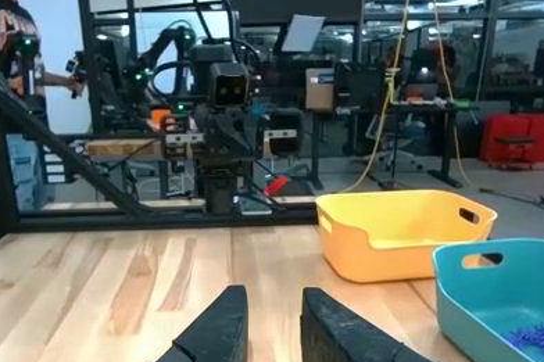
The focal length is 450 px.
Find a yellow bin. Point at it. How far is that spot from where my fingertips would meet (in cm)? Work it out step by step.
Where the fingertips would meet: at (284, 313), depth ~ 10.9 cm
Yellow bin: at (386, 229), depth ~ 65.5 cm
Ahead = object depth - fingertip depth = 65.5 - 10.9 = 54.6 cm
Right of the fingertips ~ 20.2 cm
Down from the fingertips ~ -2.8 cm
Distance = sqrt(ahead**2 + right**2 + down**2) = sqrt(54.6**2 + 20.2**2 + (-2.8)**2) = 58.3 cm
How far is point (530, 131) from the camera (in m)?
4.743
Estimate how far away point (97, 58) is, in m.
1.802
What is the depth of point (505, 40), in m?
4.701
